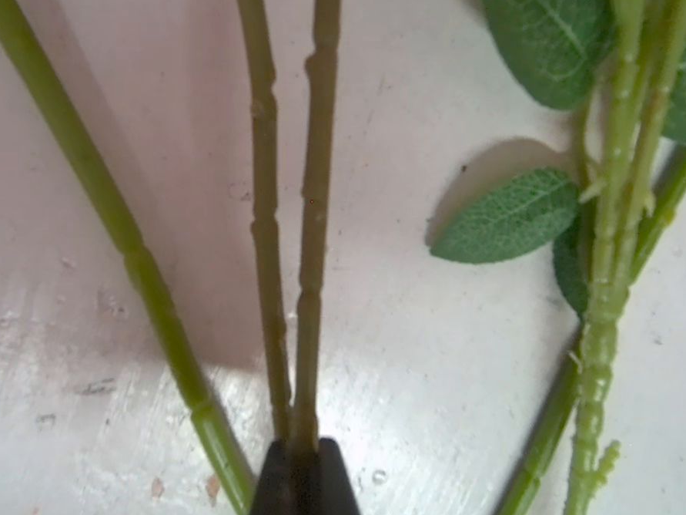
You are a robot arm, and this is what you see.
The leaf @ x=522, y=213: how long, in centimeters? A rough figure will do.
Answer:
Roughly 3 cm.
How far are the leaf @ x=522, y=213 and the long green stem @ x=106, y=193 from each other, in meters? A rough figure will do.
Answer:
Roughly 0.09 m.
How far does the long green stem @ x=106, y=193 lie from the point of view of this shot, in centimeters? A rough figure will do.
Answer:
Roughly 10 cm.
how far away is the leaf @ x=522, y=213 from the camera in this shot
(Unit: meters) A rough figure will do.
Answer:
Roughly 0.11 m.
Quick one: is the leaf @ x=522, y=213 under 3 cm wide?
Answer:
Yes.
